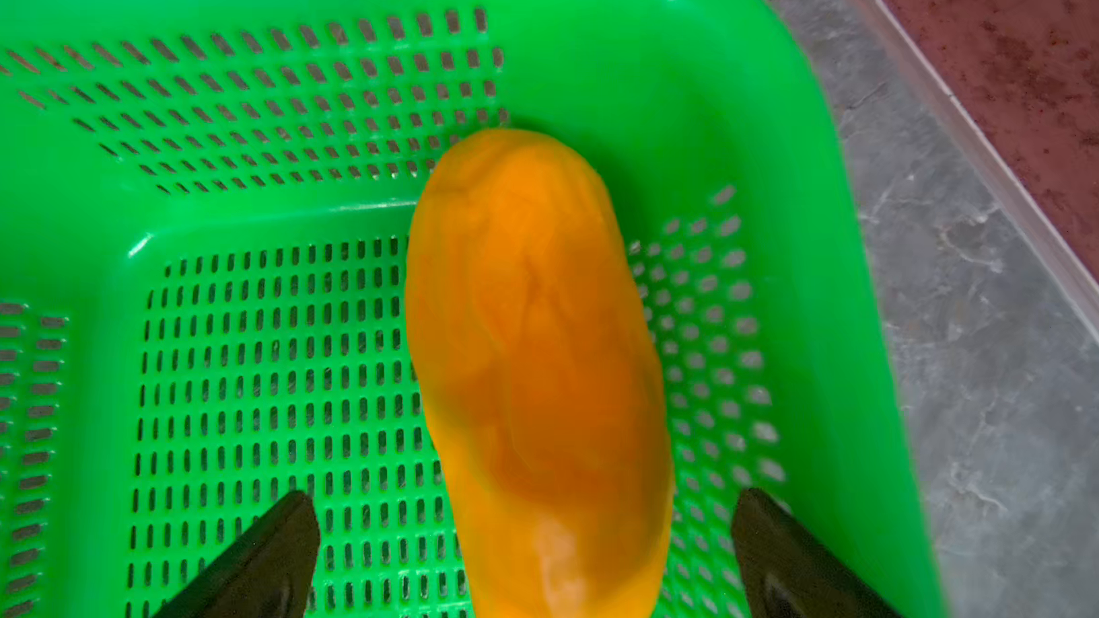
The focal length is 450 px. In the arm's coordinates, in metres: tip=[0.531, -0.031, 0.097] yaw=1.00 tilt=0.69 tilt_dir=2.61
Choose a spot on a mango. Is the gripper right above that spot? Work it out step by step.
Mango: pixel (536, 392)
Spot straight below the gripper: (528, 505)
Error right in the image ~ 0.002 m
Error up in the image ~ 0.024 m
Image right, in the arm's axes = (cos(yaw), sin(yaw)) = (cos(1.00), sin(1.00)) = (0.540, 0.841)
Image up, in the arm's axes = (-sin(yaw), cos(yaw)) = (-0.841, 0.540)
Move = error right * image right + error up * image up = 0.002 * (0.540, 0.841) + 0.024 * (-0.841, 0.540) = (-0.019, 0.015) m
Target = tip + move = (0.531, -0.031) + (-0.019, 0.015) = (0.512, -0.016) m
Distance to move = sqrt((-0.019)**2 + 0.015**2) = 0.024 m
Lined up (within 0.02 m)? 0.024 >= 0.02, so no
